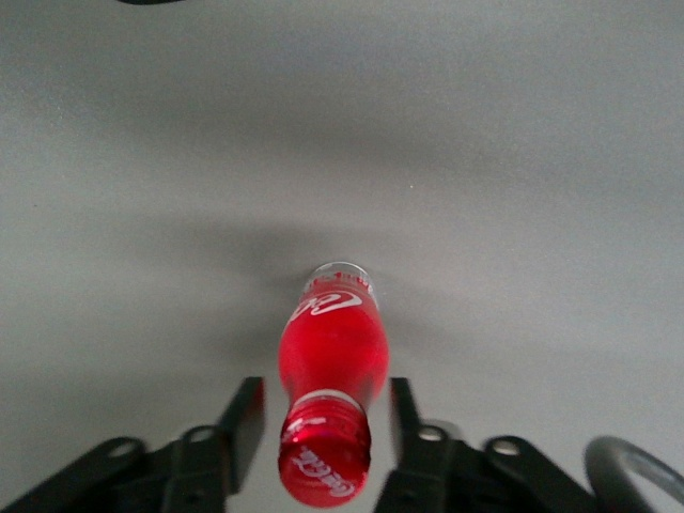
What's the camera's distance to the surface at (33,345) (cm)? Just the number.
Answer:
29.5
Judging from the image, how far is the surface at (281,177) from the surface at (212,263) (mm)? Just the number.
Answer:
77
